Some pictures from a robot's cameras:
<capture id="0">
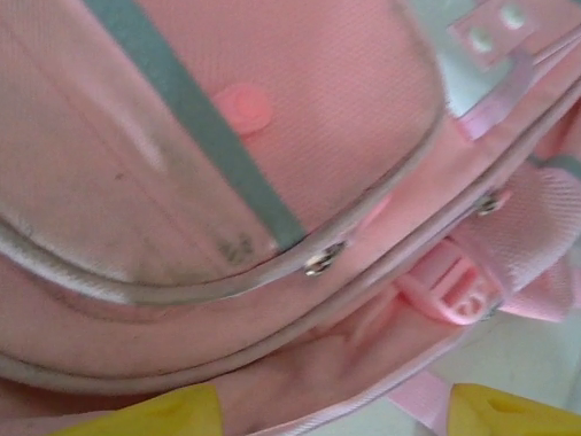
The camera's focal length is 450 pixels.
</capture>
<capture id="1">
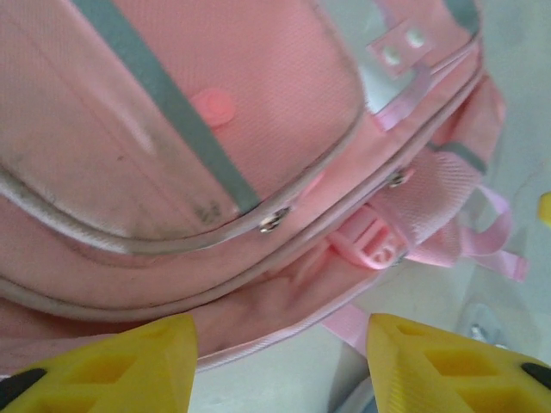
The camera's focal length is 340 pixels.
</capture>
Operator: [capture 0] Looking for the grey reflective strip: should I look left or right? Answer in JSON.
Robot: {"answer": "left"}
